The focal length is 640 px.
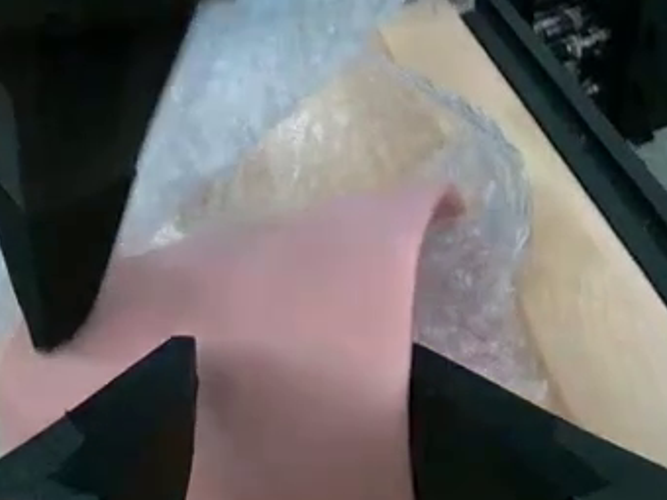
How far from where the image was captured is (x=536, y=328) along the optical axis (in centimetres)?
20.7

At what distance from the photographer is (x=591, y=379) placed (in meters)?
0.195

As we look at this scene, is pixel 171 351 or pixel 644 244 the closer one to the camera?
pixel 171 351

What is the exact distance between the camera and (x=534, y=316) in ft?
0.688

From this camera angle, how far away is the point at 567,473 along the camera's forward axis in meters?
0.066

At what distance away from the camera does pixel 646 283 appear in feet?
0.688

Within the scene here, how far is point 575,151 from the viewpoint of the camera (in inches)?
9.70

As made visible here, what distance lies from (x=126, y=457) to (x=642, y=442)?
159 mm

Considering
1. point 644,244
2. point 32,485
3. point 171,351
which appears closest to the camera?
point 32,485

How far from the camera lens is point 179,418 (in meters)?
0.086

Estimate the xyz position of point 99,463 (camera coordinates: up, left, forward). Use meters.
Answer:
(-0.021, 0.023, 0.060)

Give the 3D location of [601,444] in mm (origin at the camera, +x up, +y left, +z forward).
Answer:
(-21, -29, 74)

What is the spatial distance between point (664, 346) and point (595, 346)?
18 millimetres

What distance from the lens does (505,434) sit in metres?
0.075

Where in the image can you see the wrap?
(352, 95)
